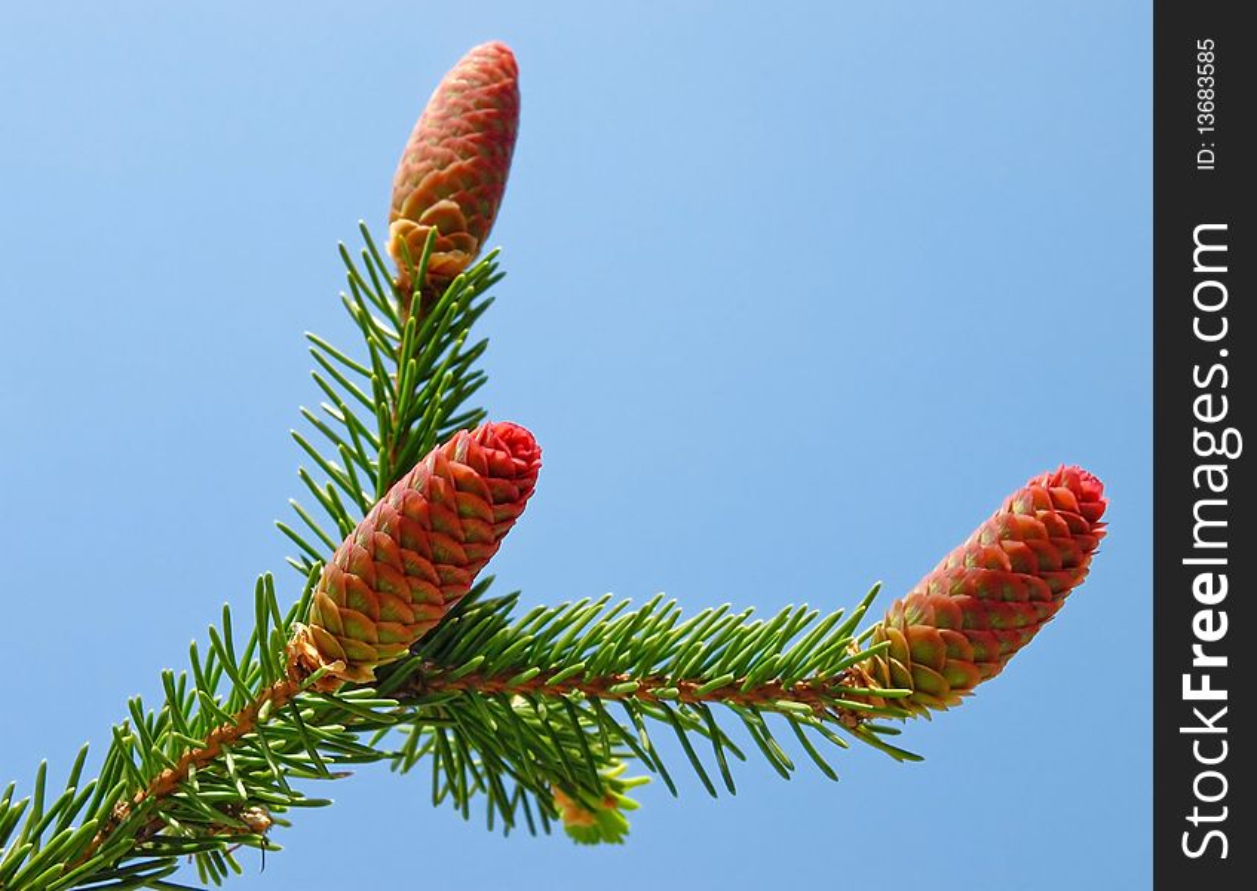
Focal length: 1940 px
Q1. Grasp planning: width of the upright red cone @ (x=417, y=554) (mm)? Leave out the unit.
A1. 17

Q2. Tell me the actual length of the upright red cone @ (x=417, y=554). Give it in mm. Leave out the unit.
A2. 43

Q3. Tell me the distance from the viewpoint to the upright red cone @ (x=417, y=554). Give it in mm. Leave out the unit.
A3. 258

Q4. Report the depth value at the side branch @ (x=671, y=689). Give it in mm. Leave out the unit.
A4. 289

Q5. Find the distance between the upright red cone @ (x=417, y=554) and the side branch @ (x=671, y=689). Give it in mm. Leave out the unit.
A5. 52

